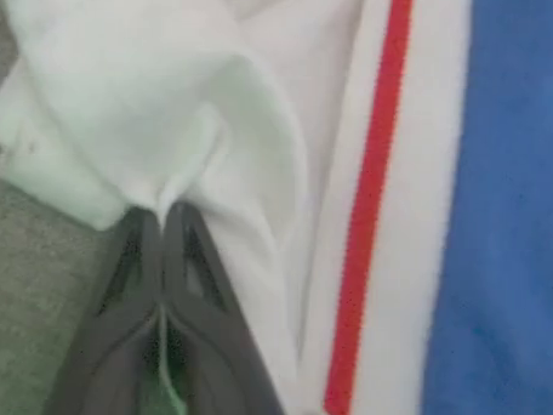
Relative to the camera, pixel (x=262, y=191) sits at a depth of 98 mm.
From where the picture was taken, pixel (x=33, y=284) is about 93 mm away.
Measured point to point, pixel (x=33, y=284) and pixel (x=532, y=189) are 90 mm apart.
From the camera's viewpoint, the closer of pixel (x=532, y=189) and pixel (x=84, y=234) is pixel (x=84, y=234).
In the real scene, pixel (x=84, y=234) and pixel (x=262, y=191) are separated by 31 mm, point to point.
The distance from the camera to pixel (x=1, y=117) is 89 mm.
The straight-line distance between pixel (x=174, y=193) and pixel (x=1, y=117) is 31 mm.
